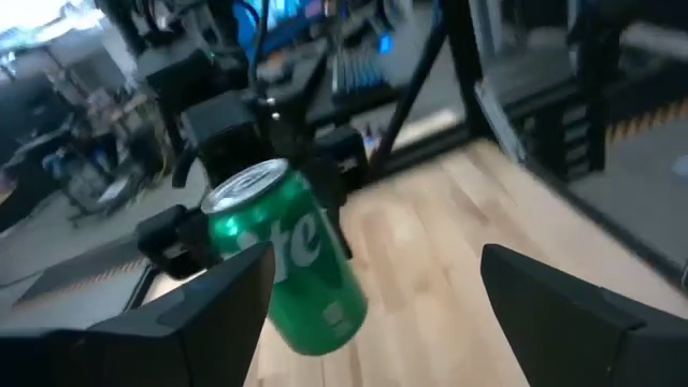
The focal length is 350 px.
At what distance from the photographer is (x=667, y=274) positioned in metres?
0.34

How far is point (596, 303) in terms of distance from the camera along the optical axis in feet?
0.22

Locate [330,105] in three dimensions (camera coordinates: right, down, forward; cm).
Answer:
(-4.4, -24.1, 92.4)

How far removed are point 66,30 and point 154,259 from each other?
17.513 ft

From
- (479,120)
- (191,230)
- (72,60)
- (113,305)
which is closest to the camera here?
(191,230)

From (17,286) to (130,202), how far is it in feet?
3.83

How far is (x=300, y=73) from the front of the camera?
3.530 feet

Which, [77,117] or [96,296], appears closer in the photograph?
[96,296]

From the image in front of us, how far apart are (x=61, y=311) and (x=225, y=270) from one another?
3176 millimetres

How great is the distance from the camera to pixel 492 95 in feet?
1.96

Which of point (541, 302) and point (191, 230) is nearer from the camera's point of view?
point (541, 302)

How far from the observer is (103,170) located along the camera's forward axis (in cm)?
409.0

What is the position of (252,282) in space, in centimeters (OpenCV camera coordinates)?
(-2.4, 2.1, 8.6)

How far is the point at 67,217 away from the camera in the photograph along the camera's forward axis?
13.469 ft

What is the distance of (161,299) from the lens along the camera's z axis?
0.07m

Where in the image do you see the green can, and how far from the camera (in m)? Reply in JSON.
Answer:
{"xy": [296, 258], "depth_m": 0.192}

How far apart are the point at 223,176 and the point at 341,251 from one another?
0.12m

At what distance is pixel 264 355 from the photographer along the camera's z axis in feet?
1.47
